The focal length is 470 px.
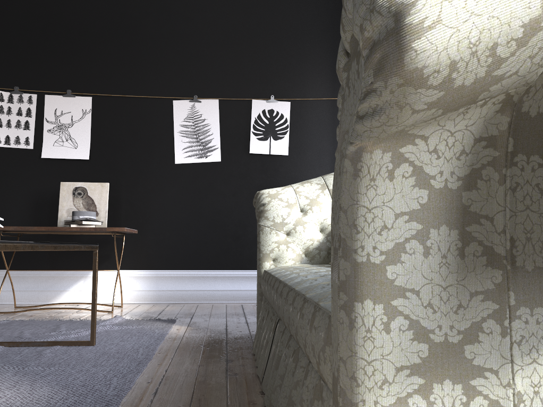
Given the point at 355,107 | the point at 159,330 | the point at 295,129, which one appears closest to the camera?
the point at 355,107

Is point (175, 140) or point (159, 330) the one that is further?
point (175, 140)

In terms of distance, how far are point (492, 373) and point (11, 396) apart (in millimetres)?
1655

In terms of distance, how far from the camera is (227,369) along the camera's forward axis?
214 cm

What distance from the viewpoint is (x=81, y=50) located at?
190 inches

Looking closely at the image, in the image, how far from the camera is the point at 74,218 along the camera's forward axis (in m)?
4.03

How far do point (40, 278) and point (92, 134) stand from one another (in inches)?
59.0

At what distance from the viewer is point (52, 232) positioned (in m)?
3.93

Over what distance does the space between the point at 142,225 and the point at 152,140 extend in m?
0.86

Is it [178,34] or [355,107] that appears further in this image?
[178,34]

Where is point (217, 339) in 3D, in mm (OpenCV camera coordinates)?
(-327, 816, 2809)

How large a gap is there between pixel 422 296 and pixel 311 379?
472 mm

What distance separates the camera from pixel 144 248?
4.69 metres

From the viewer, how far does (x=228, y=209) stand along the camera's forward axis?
189 inches

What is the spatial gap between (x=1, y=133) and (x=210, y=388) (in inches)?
157

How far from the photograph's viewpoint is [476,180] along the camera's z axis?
0.74 metres

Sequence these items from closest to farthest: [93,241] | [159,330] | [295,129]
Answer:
[159,330]
[93,241]
[295,129]

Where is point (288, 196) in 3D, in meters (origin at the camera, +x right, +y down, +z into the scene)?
(0.11, -0.05, 3.04)

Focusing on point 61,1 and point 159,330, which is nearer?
point 159,330

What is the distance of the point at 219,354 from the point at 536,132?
200 centimetres

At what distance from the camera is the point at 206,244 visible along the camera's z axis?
15.6ft

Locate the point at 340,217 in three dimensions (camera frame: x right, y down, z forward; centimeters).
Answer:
(11, 2, 76)

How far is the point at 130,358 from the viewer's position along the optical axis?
2278 millimetres
